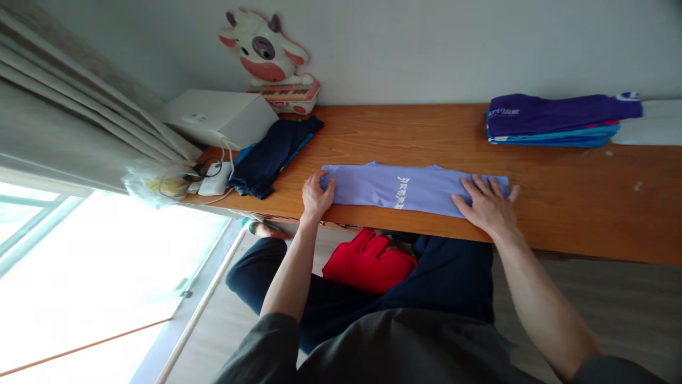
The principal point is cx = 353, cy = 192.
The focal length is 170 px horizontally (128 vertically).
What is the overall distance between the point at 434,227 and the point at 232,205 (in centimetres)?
57.8

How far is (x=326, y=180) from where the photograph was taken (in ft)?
1.50

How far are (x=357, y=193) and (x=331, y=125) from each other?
37.7 centimetres

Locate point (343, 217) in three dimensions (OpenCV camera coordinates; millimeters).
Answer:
(-27, 86, 427)

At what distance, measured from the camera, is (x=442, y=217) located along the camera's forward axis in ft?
1.29

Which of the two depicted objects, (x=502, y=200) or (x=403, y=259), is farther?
(x=403, y=259)

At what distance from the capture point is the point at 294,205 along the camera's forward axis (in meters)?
0.47

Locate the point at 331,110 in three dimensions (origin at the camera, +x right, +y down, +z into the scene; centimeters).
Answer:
(-8.6, -41.7, 63.1)

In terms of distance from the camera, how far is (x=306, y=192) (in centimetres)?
41.5

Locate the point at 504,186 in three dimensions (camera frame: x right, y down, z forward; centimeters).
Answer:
(35.8, -1.9, 39.4)

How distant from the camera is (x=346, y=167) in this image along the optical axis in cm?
48.2

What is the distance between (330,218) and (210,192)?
0.39m

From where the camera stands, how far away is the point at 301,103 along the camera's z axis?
0.57 meters

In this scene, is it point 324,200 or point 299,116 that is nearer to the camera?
point 324,200

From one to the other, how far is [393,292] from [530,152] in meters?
0.66

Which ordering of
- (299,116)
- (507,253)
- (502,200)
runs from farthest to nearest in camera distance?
(299,116), (502,200), (507,253)

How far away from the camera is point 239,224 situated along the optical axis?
1097 mm

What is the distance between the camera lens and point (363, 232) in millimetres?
688

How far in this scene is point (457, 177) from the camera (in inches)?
16.81

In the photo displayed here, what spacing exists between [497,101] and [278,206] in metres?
0.74

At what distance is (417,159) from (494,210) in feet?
0.81

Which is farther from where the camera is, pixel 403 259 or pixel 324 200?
pixel 403 259

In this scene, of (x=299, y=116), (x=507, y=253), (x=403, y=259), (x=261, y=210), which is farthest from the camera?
(x=299, y=116)
